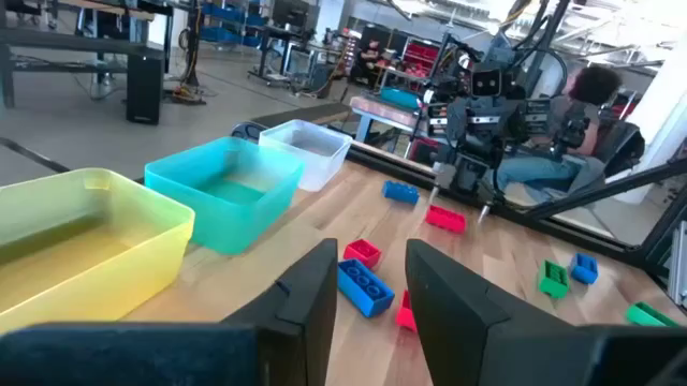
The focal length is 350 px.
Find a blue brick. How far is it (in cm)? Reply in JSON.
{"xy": [363, 288], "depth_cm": 34.2}
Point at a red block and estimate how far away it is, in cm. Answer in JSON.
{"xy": [361, 250], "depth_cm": 40.7}
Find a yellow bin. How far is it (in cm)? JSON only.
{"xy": [97, 232], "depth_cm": 33.4}
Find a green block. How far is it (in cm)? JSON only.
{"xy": [552, 272], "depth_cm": 49.3}
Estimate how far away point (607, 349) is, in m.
0.038
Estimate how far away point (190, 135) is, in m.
3.153
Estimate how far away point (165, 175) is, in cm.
38.5
